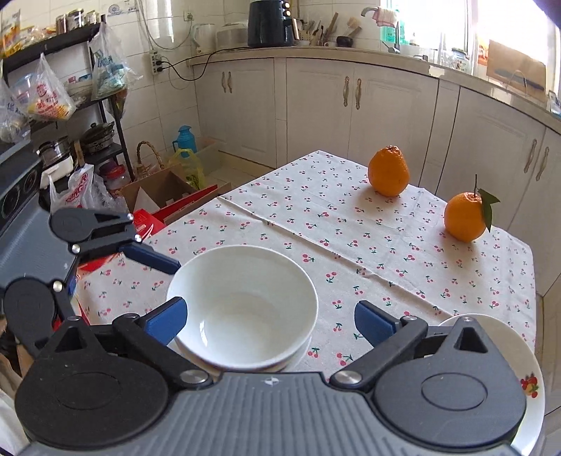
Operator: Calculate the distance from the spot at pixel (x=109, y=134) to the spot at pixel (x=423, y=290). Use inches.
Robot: Roughly 62.3in in a straight line.
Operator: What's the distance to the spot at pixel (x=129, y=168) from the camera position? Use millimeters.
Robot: Close to 1260mm.
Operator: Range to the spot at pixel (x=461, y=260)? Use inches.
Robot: It's roughly 12.8in from the lens.
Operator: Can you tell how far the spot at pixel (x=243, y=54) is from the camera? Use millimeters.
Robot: I'd estimate 1179mm.
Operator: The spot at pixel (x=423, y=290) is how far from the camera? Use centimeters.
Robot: Roughly 29.0cm from the viewpoint.
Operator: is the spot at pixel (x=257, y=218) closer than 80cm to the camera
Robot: yep
